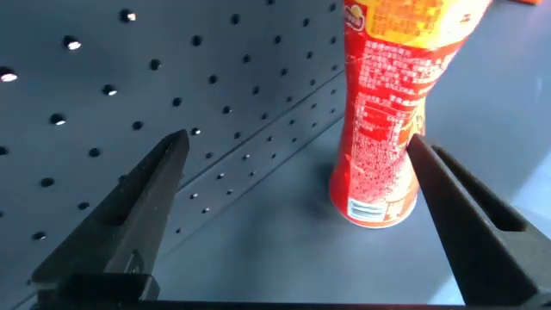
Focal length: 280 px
Does point [87, 97] appear closer to the camera than point [42, 238] in this picture? Reply YES or NO.
Answer:
YES
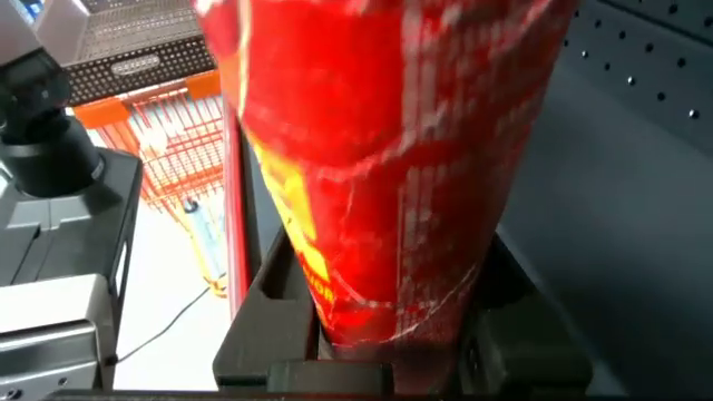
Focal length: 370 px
Does point [563, 157] appear closer to the camera than point [691, 357] in this picture? Reply YES or NO.
Answer:
NO
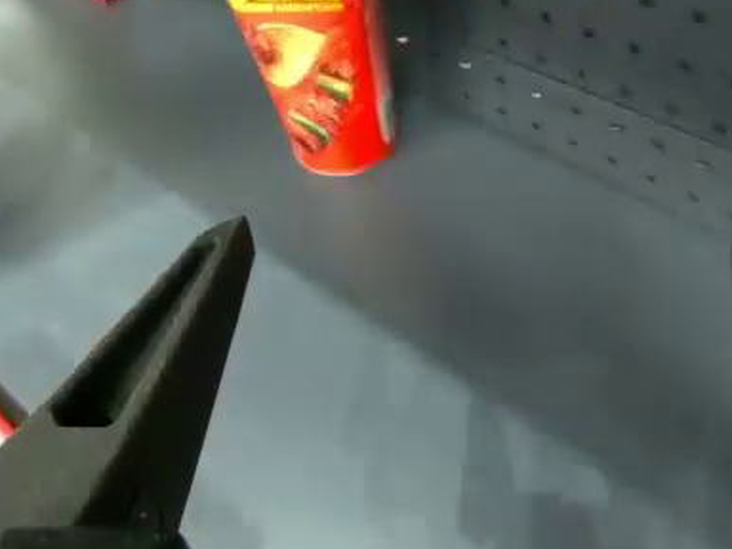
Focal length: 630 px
Does point [572, 191] appear closer to the camera than point [138, 389] in this picture? Reply YES or NO.
Answer:
NO
